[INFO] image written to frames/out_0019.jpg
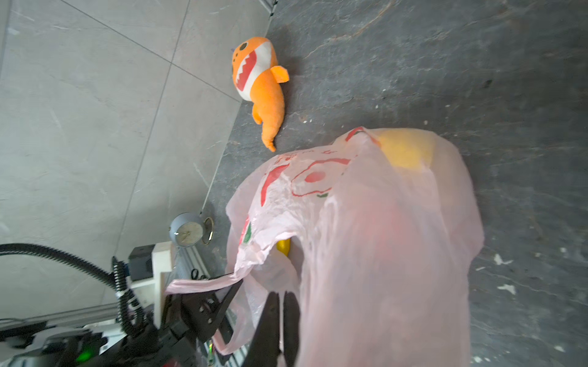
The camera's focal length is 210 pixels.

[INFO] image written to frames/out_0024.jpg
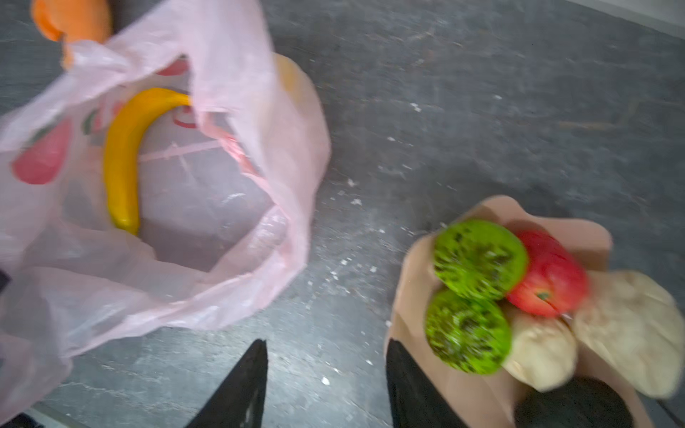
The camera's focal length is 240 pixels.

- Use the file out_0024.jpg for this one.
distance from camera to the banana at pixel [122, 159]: 301 millimeters
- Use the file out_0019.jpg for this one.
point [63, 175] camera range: 493 millimeters
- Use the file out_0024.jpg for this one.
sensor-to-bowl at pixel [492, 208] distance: 236 millimeters
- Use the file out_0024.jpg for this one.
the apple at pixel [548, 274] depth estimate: 207 millimeters
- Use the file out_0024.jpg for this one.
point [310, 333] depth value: 289 millimeters
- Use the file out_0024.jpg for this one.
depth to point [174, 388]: 286 millimeters
